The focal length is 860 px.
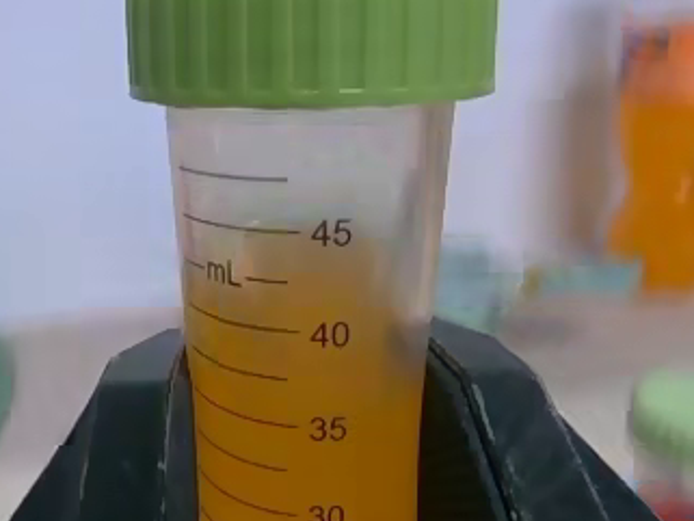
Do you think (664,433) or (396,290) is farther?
(664,433)

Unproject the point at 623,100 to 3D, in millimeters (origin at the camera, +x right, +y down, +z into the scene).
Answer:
(177, -104, 595)

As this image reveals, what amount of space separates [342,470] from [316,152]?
31 mm

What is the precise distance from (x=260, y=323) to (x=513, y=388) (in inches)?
0.93

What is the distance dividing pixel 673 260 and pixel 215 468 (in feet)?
1.92

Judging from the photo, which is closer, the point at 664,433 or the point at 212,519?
the point at 212,519

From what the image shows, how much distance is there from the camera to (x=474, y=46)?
0.08 m

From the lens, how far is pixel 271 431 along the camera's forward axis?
83 mm

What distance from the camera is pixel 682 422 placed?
0.23 m

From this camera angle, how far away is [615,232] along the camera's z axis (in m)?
0.64

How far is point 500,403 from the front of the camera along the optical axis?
7.9 cm

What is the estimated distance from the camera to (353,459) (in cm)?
8.5

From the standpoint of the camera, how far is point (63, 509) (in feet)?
0.21

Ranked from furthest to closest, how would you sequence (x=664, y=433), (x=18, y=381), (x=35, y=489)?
(x=18, y=381) > (x=664, y=433) > (x=35, y=489)

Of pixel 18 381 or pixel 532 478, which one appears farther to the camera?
pixel 18 381

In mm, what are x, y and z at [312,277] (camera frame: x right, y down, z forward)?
(-3, 2, 79)

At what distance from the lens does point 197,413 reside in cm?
8.9

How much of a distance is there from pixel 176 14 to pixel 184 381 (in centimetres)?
3.7

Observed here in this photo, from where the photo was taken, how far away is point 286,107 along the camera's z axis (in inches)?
2.85

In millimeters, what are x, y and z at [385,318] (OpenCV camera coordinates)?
(3, 5, 82)

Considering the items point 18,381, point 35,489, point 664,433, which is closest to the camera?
point 35,489

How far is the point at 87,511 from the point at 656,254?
1.980ft
